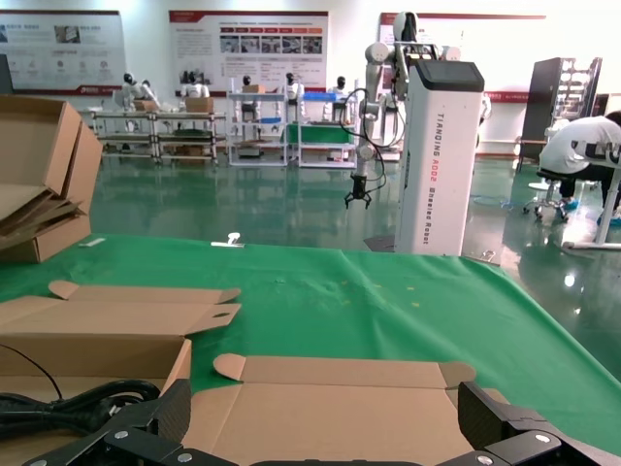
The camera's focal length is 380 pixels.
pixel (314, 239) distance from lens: 2.99m
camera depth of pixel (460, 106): 1.40m
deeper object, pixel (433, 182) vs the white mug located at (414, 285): Can't see any white mug
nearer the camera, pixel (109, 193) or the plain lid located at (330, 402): The plain lid located at (330, 402)
